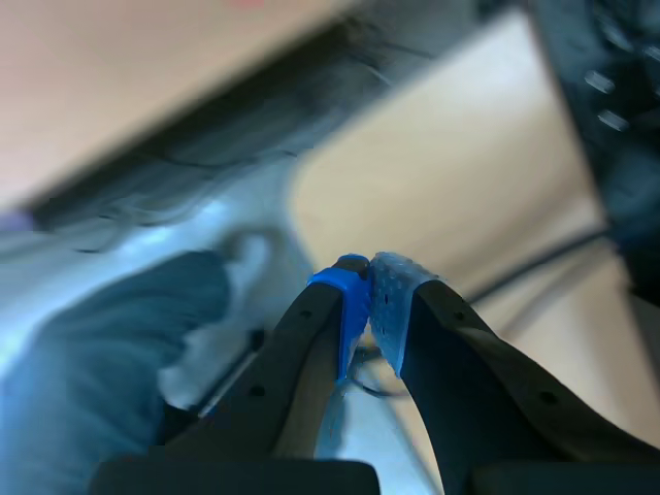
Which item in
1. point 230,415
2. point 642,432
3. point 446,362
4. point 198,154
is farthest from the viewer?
point 198,154

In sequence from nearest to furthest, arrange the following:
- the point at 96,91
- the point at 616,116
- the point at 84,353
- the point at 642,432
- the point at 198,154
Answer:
the point at 616,116 → the point at 96,91 → the point at 642,432 → the point at 198,154 → the point at 84,353

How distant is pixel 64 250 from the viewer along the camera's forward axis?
3.539 feet

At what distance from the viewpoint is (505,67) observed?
1.010ft

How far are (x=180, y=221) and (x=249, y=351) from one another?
1.269ft

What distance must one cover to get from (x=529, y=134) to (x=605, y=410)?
0.888ft

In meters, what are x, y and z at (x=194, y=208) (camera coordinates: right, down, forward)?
(-0.363, -0.122, 1.059)

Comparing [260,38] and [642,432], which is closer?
[260,38]

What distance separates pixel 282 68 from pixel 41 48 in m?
0.21

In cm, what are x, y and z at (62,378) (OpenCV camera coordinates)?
(-41.4, 18.9, 61.2)

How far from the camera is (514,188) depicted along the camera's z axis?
0.33 metres

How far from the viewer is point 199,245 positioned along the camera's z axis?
3.565ft

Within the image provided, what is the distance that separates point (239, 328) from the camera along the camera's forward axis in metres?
1.11

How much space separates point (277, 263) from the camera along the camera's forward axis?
3.496 ft

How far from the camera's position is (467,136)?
321 millimetres

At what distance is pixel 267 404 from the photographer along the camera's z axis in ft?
0.22

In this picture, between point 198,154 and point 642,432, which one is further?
point 198,154

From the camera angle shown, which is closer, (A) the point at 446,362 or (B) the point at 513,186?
(A) the point at 446,362

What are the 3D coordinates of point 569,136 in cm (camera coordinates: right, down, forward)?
(18.8, -9.5, 32.0)

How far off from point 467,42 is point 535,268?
181 millimetres

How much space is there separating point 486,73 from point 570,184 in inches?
4.46

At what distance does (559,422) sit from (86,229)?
121.8 centimetres

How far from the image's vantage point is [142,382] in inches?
27.20
